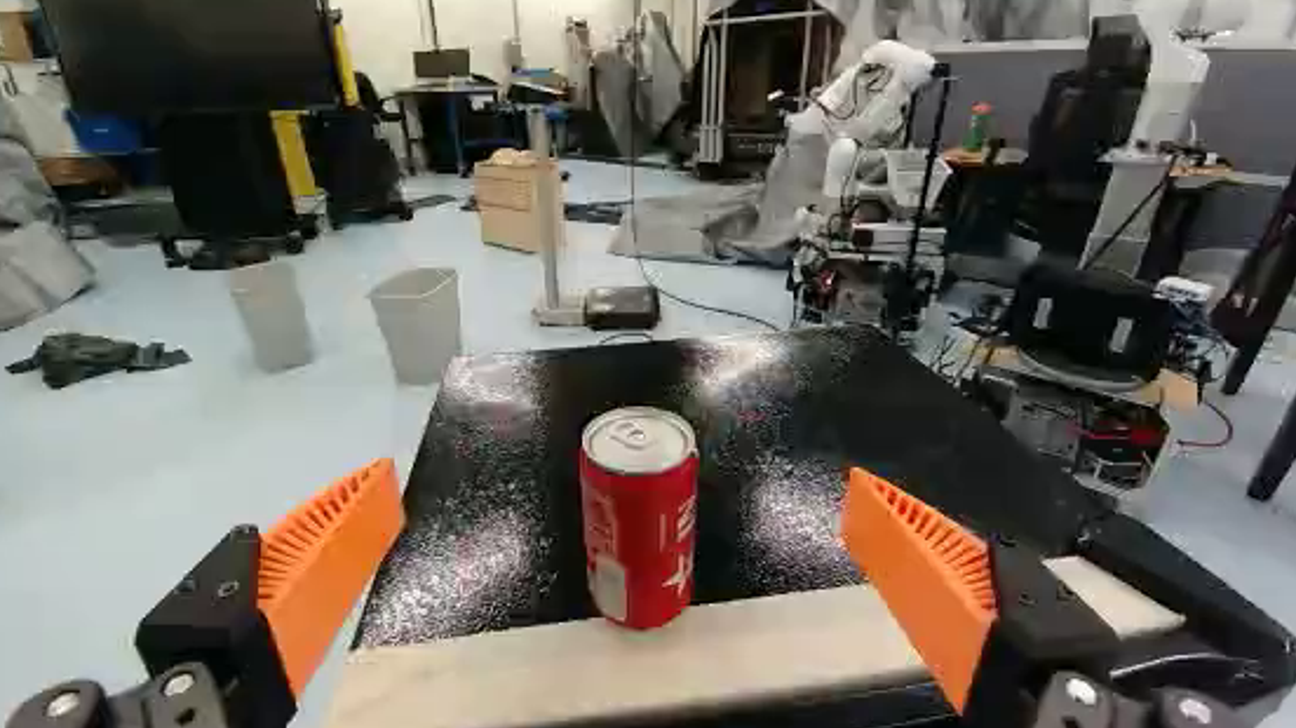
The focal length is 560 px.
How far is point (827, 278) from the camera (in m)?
2.336
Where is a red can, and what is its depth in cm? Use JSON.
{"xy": [639, 466], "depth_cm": 26.1}
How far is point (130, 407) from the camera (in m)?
2.092
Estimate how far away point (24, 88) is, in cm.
377.5
